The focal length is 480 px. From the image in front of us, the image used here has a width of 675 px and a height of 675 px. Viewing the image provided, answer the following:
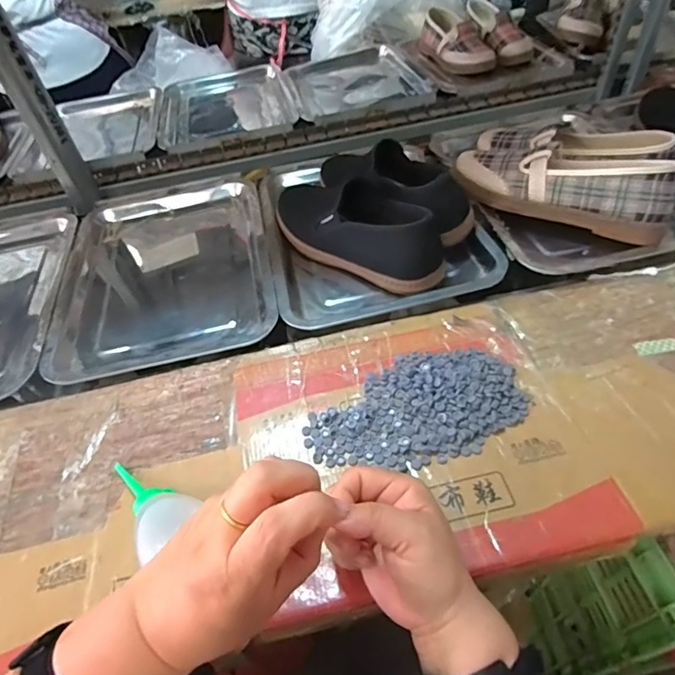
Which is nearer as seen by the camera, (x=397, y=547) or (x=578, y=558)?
(x=397, y=547)

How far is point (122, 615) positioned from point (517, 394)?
1.180 ft

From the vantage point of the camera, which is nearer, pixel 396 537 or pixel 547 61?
pixel 396 537

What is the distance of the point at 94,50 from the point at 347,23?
2.874 feet

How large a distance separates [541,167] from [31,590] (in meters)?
0.668

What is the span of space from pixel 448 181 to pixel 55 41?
4.998 ft

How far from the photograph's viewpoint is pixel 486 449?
42.1cm

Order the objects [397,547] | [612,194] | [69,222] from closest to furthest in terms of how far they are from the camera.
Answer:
[397,547] → [612,194] → [69,222]

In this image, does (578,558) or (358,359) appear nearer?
(578,558)

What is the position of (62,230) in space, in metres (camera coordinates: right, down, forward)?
(-0.422, -0.164, 0.725)

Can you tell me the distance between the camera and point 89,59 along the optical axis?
154.3cm

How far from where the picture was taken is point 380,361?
1.623 ft

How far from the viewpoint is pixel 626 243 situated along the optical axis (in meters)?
0.566

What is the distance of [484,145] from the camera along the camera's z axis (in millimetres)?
713

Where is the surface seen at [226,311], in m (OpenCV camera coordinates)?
(-0.135, -0.031, 0.578)

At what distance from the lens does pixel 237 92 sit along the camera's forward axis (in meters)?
1.159

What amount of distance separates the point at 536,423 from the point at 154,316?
1.474 feet

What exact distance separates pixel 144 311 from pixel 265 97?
2.559ft

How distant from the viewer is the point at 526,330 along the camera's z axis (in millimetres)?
511

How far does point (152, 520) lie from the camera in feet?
1.175

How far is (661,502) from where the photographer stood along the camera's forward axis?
1.243 ft

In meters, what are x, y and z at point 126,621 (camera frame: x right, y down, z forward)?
(-0.113, 0.153, 0.254)

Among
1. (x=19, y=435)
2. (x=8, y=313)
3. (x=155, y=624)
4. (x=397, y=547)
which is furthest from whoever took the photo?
(x=8, y=313)
